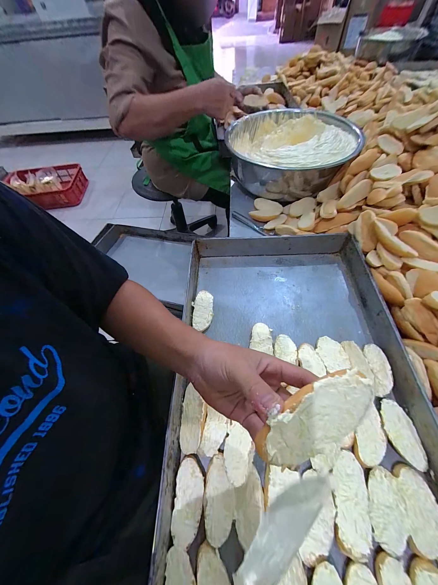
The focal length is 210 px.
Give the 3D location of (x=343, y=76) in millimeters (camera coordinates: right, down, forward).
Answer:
(524, -911, 899)

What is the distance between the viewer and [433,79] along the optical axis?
3.684 feet

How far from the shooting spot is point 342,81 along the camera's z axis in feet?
2.922

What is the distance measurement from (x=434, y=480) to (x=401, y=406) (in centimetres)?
8.6

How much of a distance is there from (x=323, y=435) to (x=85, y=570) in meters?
0.356

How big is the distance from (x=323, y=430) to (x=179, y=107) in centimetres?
76.7

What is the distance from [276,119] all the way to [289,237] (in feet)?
1.696

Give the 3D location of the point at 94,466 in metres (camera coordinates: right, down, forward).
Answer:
(-0.170, 0.238, 0.291)

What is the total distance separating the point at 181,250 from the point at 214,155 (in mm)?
417

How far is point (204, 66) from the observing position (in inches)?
27.65

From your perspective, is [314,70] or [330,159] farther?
[314,70]

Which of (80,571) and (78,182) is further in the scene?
(78,182)

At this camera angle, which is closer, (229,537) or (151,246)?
(229,537)

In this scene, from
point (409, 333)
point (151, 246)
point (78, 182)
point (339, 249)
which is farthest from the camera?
point (78, 182)

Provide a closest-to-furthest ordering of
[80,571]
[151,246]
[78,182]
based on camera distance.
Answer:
[80,571], [151,246], [78,182]

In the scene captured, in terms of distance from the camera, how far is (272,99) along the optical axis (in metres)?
0.992

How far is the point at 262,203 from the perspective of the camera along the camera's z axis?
2.077 feet

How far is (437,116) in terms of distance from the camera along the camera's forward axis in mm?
491

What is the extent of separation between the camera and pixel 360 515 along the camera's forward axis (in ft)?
0.893

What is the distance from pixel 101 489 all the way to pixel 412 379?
0.473m

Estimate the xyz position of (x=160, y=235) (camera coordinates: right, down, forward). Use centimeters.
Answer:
(-28.8, -28.3, 105.1)

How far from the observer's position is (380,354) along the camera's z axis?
37.0 cm

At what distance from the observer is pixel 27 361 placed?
6.91 inches
